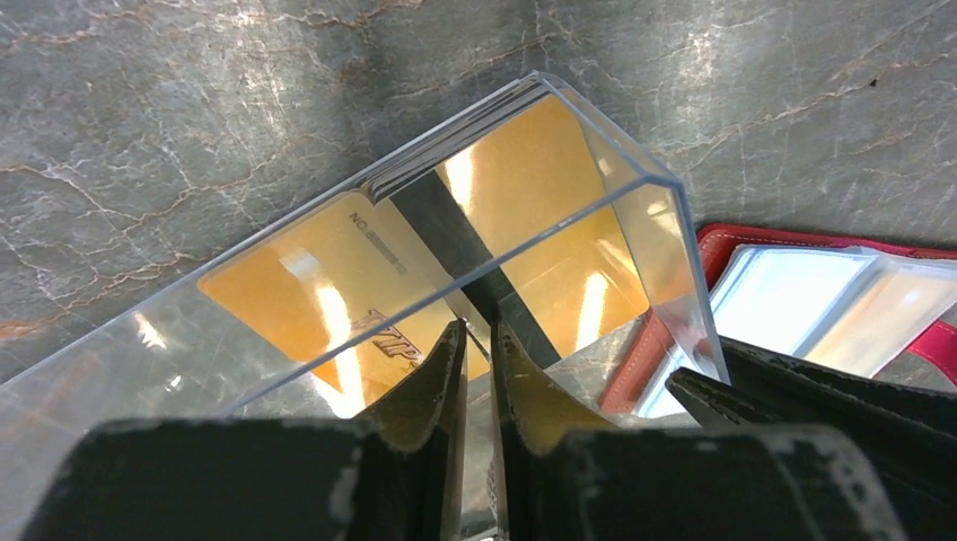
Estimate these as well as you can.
[request] Work out how far left or right the gold-and-black credit cards @ (305, 282) is from the claw. Tell me briefly.
[reply] Best guess: 5.0 cm to the left.
[request] fingertips to the gold-and-black credit cards @ (305, 282), forward component along the tool axis only? Tell me briefly.
[reply] Around 0.7 cm forward.
